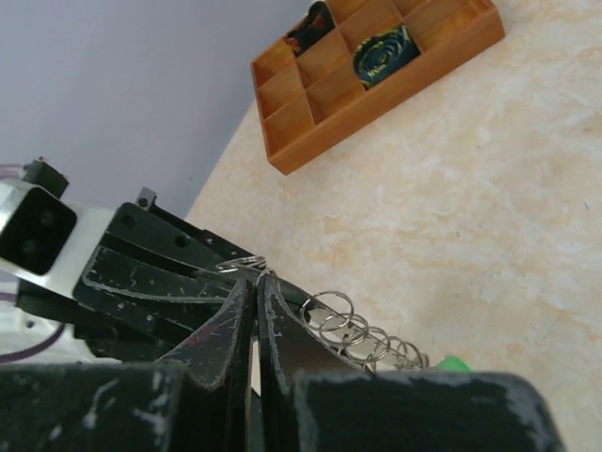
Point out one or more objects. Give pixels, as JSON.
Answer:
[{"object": "keyring", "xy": [243, 265]}]

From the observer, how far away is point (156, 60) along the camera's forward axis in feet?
2.275

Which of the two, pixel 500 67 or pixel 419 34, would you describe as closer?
pixel 500 67

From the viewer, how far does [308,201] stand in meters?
0.610

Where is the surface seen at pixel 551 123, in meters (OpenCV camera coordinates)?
(0.266, -0.109, 0.452)

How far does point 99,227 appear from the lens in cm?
23.6

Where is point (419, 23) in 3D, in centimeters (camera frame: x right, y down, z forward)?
(16.1, -27.9, 57.3)

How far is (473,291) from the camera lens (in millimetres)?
430

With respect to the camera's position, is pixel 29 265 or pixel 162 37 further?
pixel 162 37

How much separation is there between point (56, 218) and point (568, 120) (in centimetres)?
48.5

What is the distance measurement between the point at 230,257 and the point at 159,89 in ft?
1.851

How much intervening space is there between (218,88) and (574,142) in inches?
23.40

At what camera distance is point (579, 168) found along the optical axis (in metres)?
0.420

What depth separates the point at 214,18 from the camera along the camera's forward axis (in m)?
0.737

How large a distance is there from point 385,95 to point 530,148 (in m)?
0.196

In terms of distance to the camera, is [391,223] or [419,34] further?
[419,34]

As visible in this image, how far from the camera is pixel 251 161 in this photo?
72.8cm

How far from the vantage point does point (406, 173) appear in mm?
531
